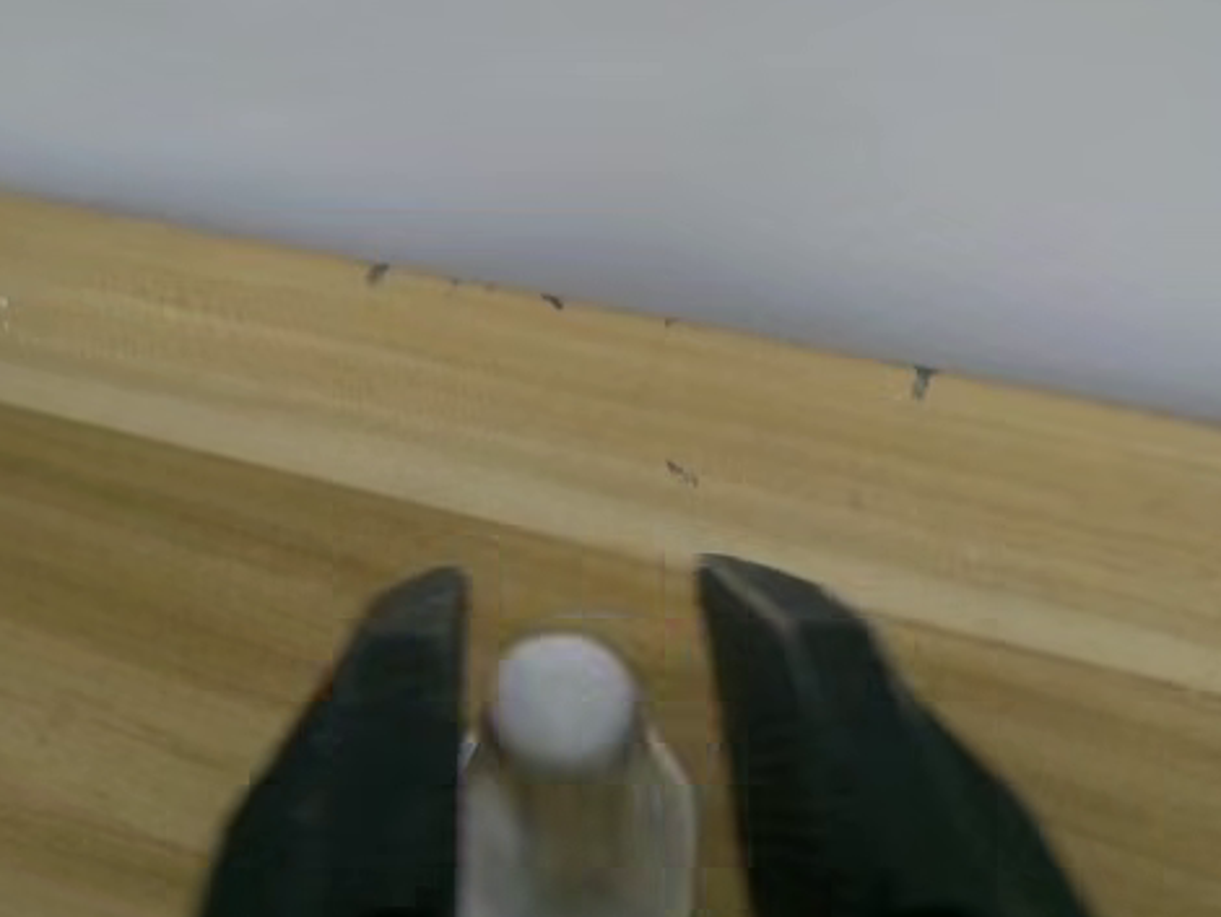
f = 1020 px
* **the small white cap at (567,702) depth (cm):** 8.8
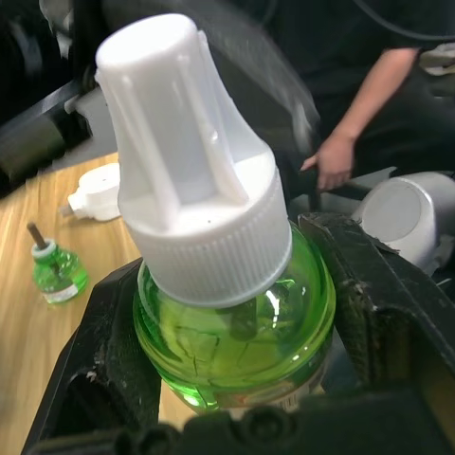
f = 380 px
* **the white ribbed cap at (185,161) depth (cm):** 5.7
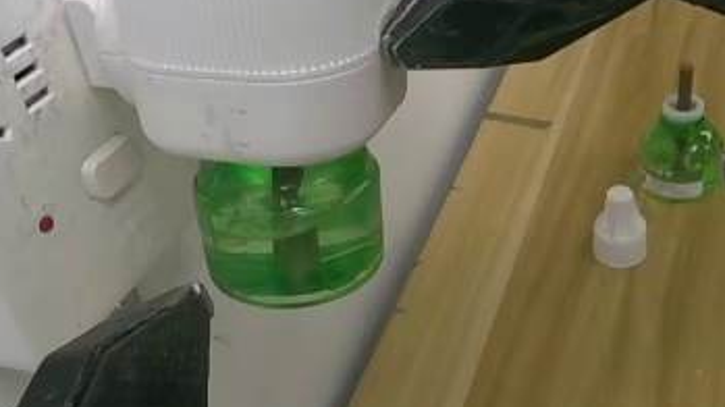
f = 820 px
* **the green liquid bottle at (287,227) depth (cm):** 16.9
